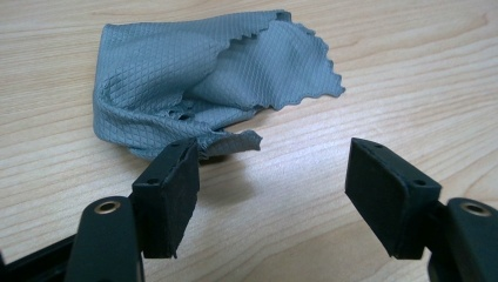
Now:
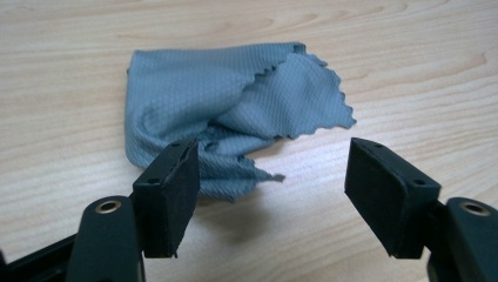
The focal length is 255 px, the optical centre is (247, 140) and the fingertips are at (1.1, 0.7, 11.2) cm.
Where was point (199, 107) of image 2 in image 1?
[170, 75]
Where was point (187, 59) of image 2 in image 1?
[161, 30]
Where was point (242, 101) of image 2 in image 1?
[218, 70]
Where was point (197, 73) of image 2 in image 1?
[168, 40]
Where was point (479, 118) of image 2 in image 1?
[479, 81]
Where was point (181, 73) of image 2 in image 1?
[150, 41]
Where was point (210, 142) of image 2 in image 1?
[185, 114]
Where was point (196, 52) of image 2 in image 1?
[172, 24]
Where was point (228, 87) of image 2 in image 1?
[201, 54]
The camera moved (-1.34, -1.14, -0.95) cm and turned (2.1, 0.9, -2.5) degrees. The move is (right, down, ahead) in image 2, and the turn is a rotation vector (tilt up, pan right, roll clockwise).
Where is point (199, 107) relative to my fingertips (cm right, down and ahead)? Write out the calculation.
In image 1: (170, 75)
Lens distortion: small
With the camera's turn undone = (170, 75) rotated by (-2.1, -0.9, 2.5) degrees = (169, 81)
Disparity in x = 169 − 199 = -30 px
Pixels from centre = 169 − 247 = -78 px
Depth = (focal length × move right − pixels from centre × move ahead) ÷ disparity = (255 × (-1.34) − (-78) × (-0.95)) ÷ (-30) = (-341.7 − 74.1) ÷ (-30) = -415.8 ÷ (-30) = 13.9 cm
Right of the camera = (x − centre x) × depth ÷ focal length = (199 − 247) × 13.9 ÷ 255 = -2.6 cm
Down from the camera = (y − centre y) × depth ÷ focal length = (107 − 140) × 13.9 ÷ 255 = -1.8 cm
From the fingertips = (right, down, depth) − fingertips = (-2.6, -1.8, 13.9) − (1.1, 0.7, 11.2) = (-3.7, -2.5, 2.7) cm
Would the fingertips close on that exact spot? no
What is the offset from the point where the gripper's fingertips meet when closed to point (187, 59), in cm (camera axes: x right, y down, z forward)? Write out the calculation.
In image 1: (161, 30)
Lens distortion: small
With the camera's turn undone = (161, 30) rotated by (-2.1, -0.9, 2.5) degrees = (163, 37)
Disparity in x = 163 − 187 = -24 px
Pixels from centre = 163 − 247 = -84 px
Depth = (focal length × move right − pixels from centre × move ahead) ÷ disparity = (255 × (-1.34) − (-84) × (-0.95)) ÷ (-24) = (-341.7 − 79.8) ÷ (-24) = -421.5 ÷ (-24) = 17.6 cm
Right of the camera = (x − centre x) × depth ÷ focal length = (187 − 247) × 17.6 ÷ 255 = -4.1 cm
Down from the camera = (y − centre y) × depth ÷ focal length = (59 − 140) × 17.6 ÷ 255 = -5.6 cm
From the fingertips = (right, down, depth) − fingertips = (-4.1, -5.6, 17.6) − (1.1, 0.7, 11.2) = (-5.2, -6.3, 6.4) cm
Would the fingertips close on that exact spot? no
